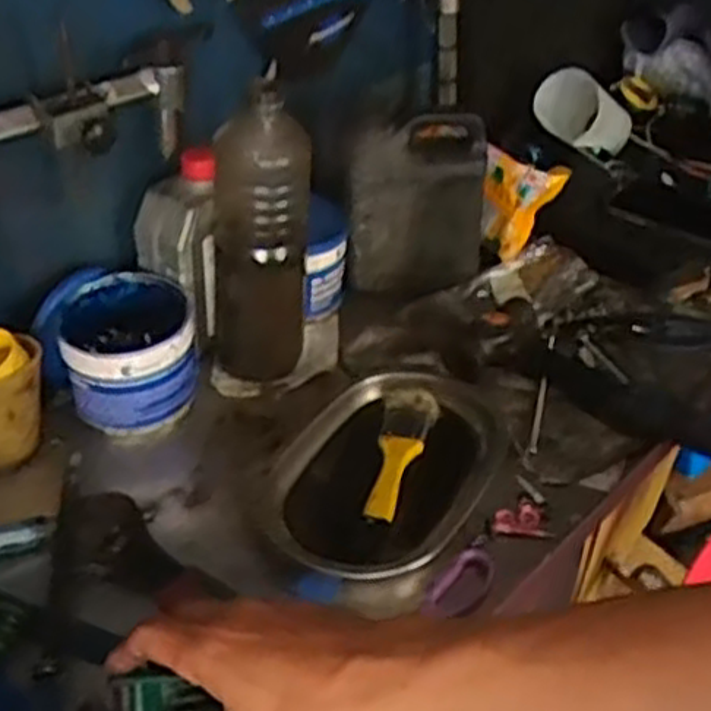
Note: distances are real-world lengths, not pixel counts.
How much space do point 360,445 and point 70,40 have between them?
440mm

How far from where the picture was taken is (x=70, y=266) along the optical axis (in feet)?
2.746

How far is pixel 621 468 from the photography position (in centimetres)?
77.8

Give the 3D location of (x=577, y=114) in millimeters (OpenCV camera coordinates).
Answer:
(260, -282, 1097)

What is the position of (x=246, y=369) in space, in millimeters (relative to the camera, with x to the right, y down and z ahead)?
(-93, 11, 863)

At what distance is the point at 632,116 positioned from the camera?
3.739 ft

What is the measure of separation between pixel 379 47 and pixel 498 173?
172 mm

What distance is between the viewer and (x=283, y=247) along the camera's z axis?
0.788 meters

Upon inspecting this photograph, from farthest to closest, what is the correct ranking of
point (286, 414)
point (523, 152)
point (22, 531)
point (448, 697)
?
point (523, 152) → point (286, 414) → point (22, 531) → point (448, 697)

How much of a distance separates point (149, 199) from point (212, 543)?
0.285 meters

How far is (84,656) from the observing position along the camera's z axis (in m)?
0.685

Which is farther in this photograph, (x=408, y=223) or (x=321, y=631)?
(x=408, y=223)

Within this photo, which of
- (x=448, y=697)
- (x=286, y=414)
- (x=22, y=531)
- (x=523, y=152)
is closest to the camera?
(x=448, y=697)

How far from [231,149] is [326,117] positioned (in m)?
0.179

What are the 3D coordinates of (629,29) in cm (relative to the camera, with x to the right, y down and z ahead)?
(32.6, -38.8, 110.0)

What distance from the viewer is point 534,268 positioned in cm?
97.2

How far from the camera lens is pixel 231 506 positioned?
29.56 inches

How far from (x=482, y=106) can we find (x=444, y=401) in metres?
0.411

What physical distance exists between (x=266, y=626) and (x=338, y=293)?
1.496ft

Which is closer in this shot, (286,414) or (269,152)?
(269,152)

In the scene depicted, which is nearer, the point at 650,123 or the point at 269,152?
the point at 269,152

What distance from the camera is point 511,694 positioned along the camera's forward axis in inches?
18.35

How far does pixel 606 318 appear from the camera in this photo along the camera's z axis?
931mm
